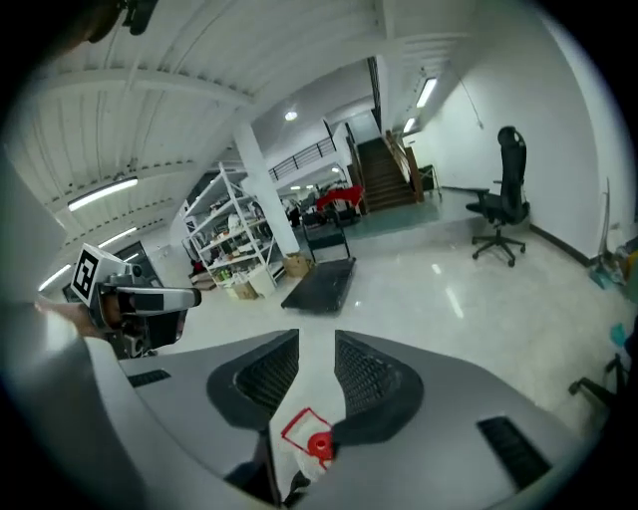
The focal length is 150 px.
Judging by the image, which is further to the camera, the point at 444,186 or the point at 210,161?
the point at 444,186

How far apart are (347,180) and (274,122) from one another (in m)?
5.878

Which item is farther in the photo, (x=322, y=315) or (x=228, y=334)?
(x=228, y=334)

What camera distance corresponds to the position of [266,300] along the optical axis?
6.582 feet

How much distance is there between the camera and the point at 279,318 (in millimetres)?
1544

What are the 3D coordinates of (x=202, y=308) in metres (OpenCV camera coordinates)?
(-2.326, 1.038, 2.579)

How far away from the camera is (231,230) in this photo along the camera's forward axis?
2179 mm

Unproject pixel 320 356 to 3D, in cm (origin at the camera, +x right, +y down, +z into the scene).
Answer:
(2.9, 69.6, 95.6)

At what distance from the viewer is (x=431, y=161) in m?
3.687

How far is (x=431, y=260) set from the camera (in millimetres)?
1431

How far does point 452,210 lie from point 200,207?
447.6cm

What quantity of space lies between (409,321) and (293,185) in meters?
9.455

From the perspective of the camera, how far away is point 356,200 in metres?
2.642

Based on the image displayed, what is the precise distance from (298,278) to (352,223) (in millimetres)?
1705

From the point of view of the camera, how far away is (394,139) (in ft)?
12.169

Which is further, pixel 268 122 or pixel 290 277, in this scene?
pixel 268 122

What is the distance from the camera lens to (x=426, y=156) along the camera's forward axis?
3751 mm

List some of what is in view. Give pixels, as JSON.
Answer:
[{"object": "red cap", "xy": [316, 444]}]
